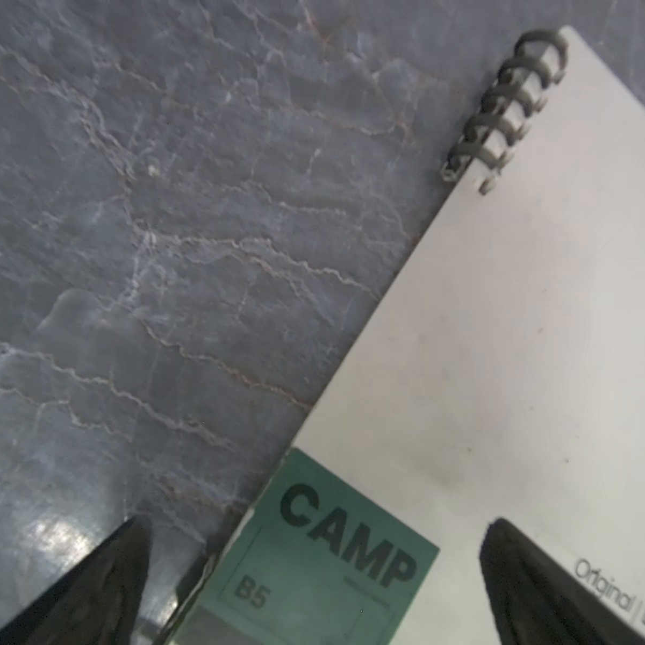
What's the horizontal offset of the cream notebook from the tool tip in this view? Right 8.6 cm
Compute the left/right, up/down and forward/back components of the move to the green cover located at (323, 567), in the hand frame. Right 0.1 cm, down 1.4 cm and back 0.0 cm
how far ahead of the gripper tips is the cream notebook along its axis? 3.4 cm
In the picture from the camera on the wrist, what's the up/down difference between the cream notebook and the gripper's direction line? Up 2.0 cm
